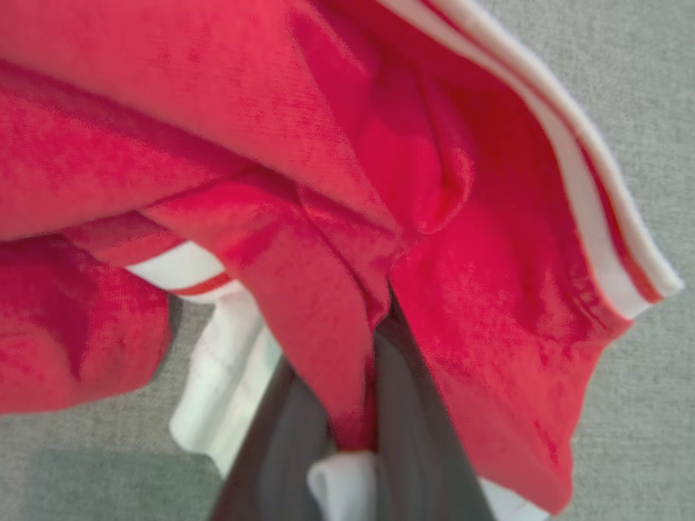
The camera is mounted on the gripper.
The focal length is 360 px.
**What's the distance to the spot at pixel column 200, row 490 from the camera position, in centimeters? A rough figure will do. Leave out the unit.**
10

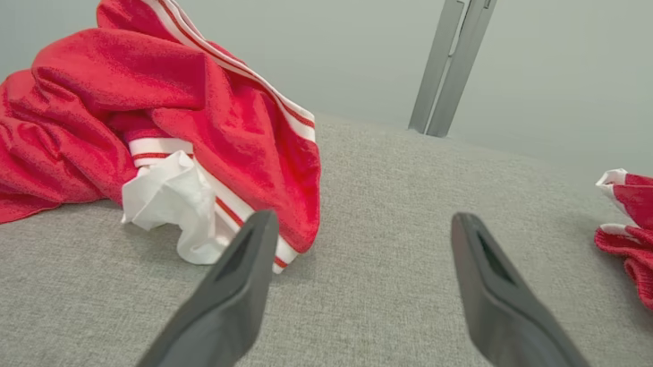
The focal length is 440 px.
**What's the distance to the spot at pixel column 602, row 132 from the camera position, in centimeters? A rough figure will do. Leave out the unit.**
77

